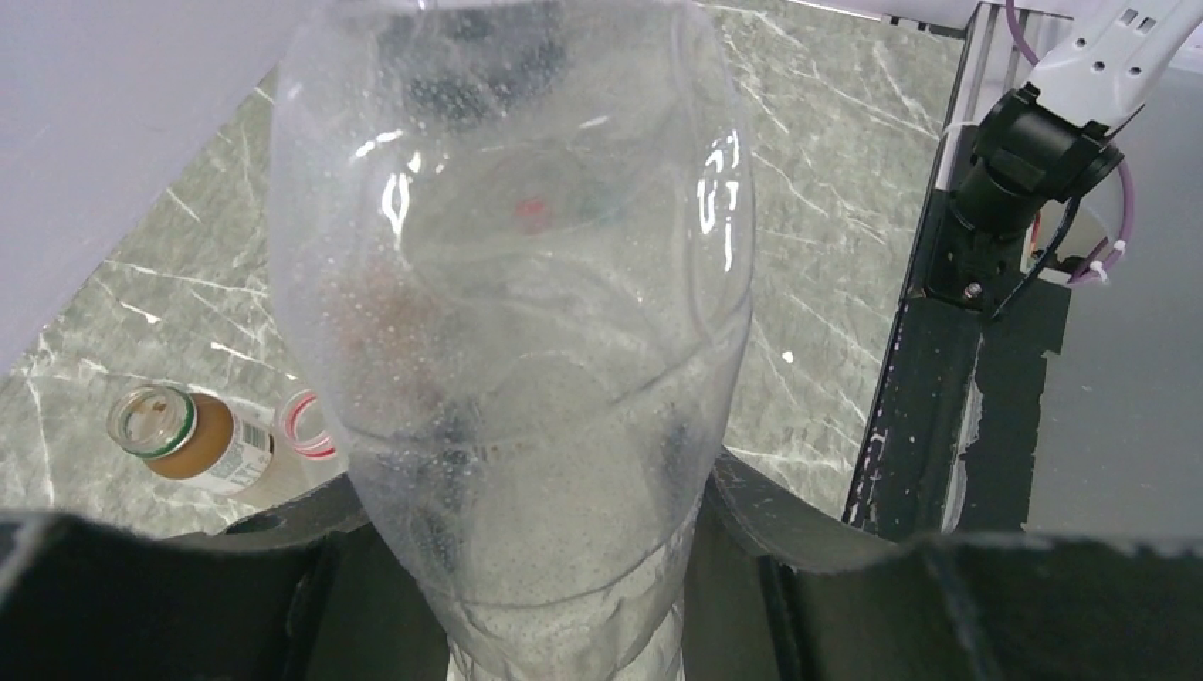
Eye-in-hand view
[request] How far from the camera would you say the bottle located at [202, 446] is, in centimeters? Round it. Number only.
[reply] 35
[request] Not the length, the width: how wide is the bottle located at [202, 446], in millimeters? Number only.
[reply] 51
